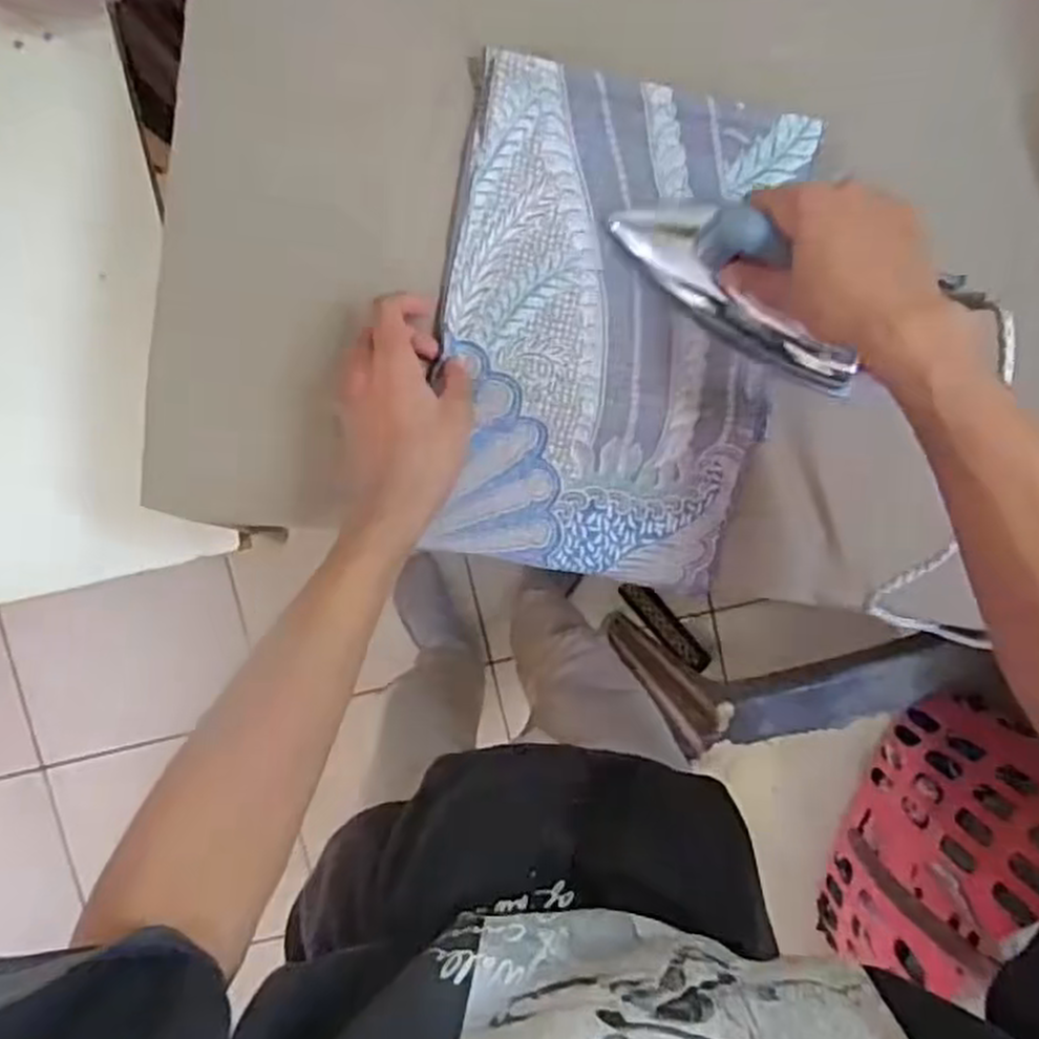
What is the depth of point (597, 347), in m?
0.57
